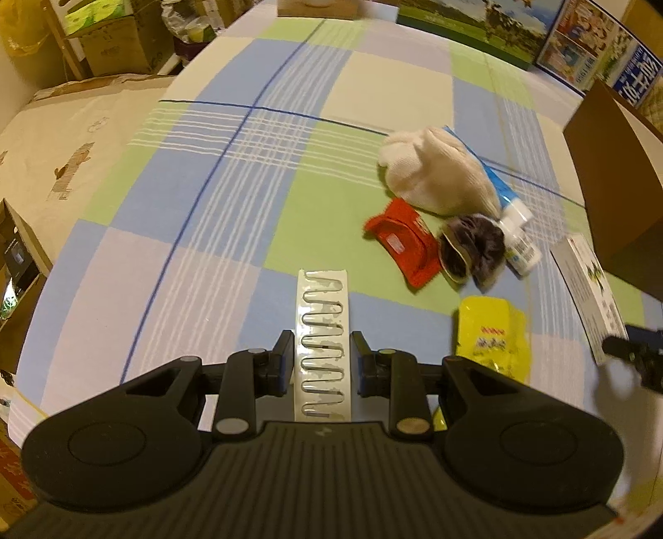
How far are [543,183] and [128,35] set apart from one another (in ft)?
3.76

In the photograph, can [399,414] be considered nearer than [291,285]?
Yes

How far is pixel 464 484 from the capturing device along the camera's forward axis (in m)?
0.04

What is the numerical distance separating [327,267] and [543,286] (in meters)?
0.20

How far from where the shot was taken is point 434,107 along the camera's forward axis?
1.039ft

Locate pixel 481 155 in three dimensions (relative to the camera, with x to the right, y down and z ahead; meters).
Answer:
(0.170, -0.116, 0.288)

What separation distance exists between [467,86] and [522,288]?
299 millimetres

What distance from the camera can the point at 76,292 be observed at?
0.20 m

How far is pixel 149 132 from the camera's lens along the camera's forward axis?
27.4 centimetres

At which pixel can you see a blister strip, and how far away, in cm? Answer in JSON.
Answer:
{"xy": [323, 331], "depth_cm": 14.0}

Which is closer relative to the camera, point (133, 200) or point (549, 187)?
point (133, 200)

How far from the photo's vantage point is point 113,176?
0.25 m

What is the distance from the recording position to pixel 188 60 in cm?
83.3

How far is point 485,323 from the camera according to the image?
0.606 ft

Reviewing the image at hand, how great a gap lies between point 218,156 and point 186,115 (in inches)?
3.36

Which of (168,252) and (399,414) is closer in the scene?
(399,414)

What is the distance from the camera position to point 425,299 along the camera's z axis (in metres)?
0.21

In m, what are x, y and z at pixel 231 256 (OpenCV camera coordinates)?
(-0.068, -0.005, 0.220)
